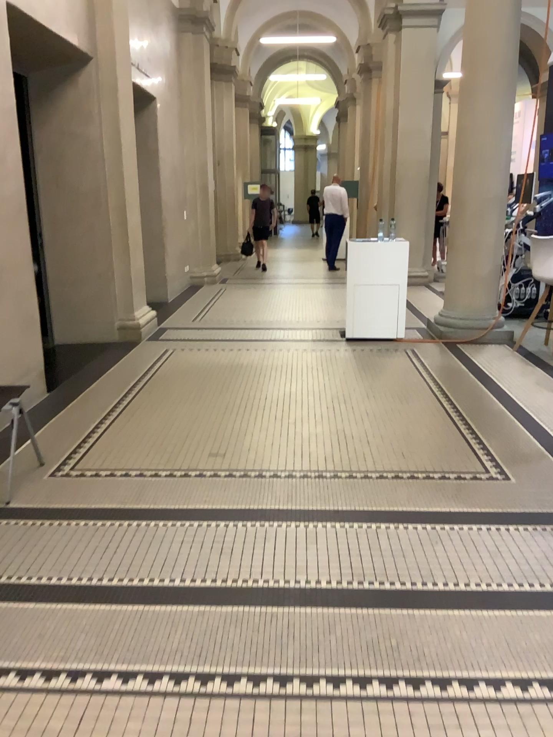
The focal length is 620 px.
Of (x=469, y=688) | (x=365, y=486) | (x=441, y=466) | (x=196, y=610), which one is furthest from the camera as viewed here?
(x=441, y=466)

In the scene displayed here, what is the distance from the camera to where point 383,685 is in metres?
1.85

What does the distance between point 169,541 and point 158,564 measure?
0.17 m

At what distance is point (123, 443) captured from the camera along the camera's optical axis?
12.2 ft

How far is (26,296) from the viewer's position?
4.22 m

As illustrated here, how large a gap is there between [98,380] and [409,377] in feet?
8.25

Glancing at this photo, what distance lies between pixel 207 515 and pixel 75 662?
995mm

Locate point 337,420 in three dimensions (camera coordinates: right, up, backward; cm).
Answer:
(41, -40, -409)

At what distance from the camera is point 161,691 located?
1838 millimetres

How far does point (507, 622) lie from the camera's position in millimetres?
2133

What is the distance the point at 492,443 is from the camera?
12.0 ft

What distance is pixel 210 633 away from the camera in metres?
2.09

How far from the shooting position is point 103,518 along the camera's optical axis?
2.85 metres

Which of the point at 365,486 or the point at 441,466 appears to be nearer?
the point at 365,486

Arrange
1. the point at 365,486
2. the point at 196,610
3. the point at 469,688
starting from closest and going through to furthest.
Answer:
the point at 469,688, the point at 196,610, the point at 365,486

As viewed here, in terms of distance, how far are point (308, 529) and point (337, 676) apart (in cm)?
88

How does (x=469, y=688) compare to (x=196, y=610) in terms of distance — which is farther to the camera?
(x=196, y=610)

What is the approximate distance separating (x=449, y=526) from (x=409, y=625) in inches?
28.9

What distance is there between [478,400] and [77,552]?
3.00 metres

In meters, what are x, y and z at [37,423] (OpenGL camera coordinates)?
(-1.59, -0.42, -4.11)

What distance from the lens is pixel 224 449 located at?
364 cm

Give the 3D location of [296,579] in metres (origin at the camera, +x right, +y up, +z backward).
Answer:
(0.08, -0.85, -2.39)
